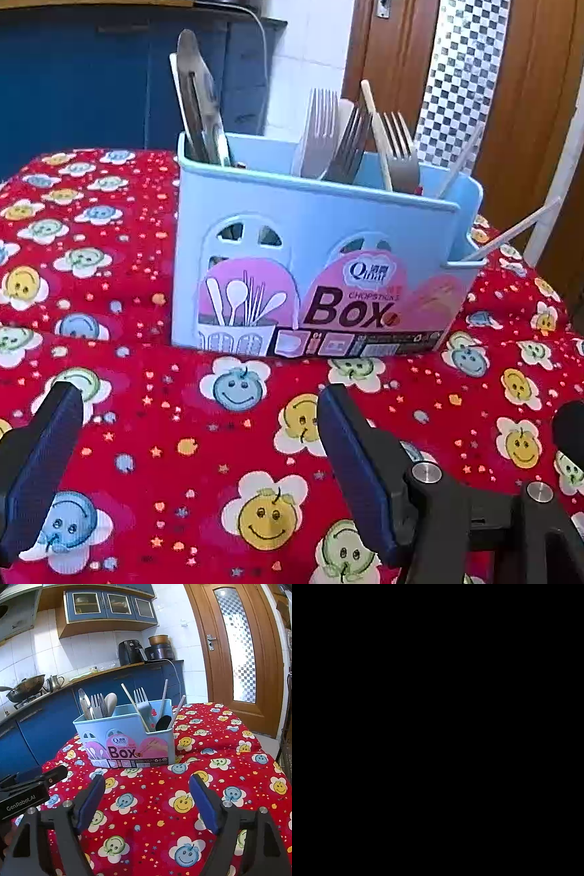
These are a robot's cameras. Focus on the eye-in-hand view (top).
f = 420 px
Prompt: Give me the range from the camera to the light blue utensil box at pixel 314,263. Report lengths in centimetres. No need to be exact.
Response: 21 cm

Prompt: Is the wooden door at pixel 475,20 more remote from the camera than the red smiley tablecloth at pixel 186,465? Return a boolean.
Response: true

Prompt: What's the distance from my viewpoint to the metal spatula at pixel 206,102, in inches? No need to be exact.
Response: 8 in

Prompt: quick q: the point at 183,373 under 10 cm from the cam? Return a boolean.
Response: false

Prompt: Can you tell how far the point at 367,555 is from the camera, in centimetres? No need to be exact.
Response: 15 cm

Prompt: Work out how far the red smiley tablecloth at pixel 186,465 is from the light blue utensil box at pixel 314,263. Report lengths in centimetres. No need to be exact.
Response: 11 cm

